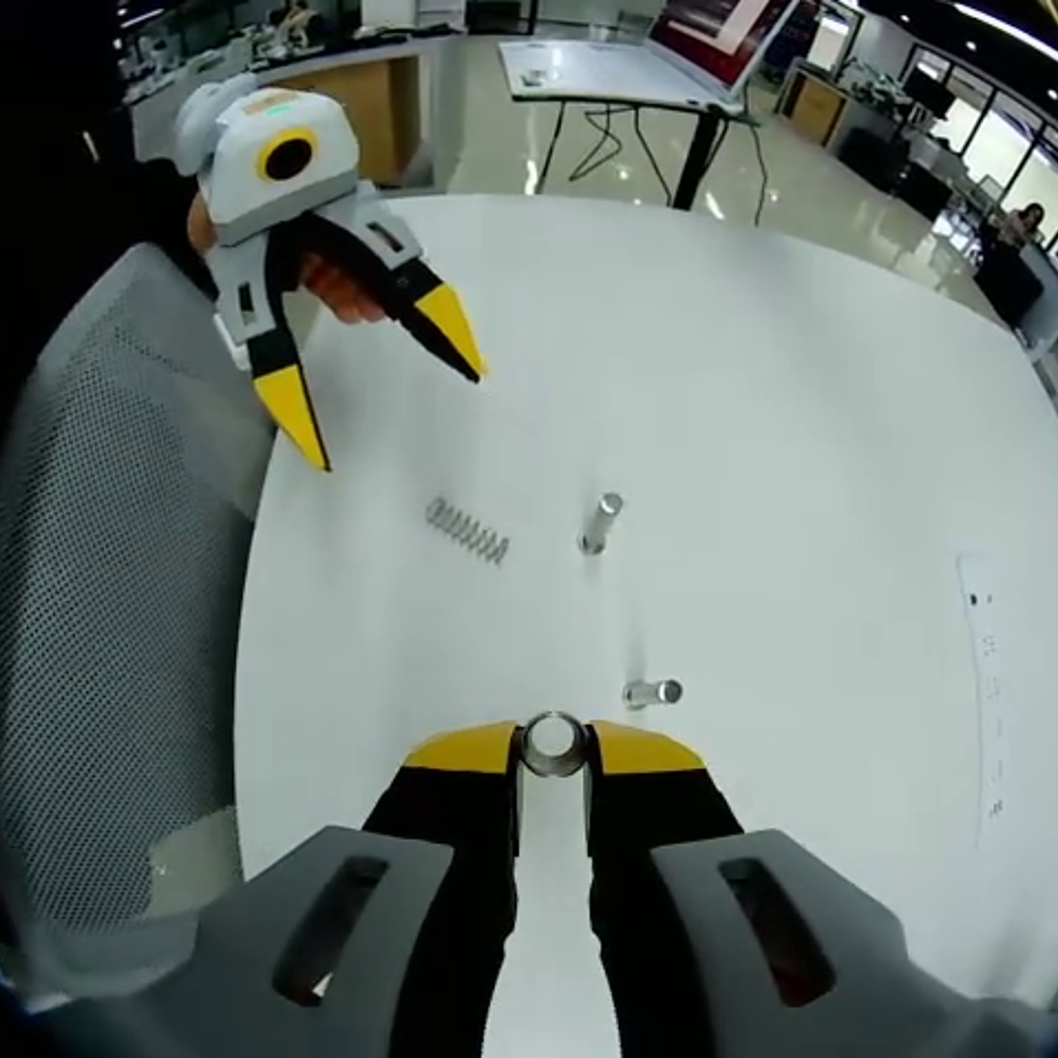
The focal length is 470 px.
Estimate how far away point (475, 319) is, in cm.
35.3
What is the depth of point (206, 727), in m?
0.232
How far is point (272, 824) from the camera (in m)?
0.197
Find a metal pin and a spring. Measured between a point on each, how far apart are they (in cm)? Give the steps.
Metal pin: at (610, 506), depth ≈ 22.9 cm
Spring: at (453, 520), depth ≈ 28.1 cm
Offset in the image plane ≈ 8.7 cm
Depth offset = 28.1 - 22.9 = 5.2 cm
Total distance = √(offset in the image plane² + depth offset²) = √(8.7² + 5.2²) = 10.1 cm
